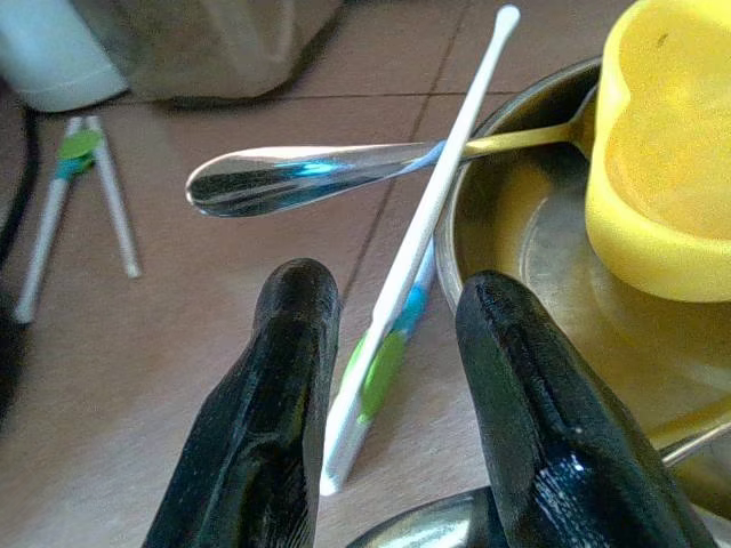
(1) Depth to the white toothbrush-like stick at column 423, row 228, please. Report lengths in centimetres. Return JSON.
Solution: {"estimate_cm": 14}
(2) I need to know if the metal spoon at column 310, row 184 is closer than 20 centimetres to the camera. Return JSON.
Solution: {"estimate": true}
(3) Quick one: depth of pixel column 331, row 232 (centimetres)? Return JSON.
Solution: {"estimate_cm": 19}
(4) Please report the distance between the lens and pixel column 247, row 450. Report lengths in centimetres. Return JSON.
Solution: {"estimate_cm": 6}
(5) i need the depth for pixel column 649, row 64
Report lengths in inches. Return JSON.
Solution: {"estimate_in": 5}
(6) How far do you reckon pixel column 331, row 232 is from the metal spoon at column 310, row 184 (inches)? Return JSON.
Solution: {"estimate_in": 2}
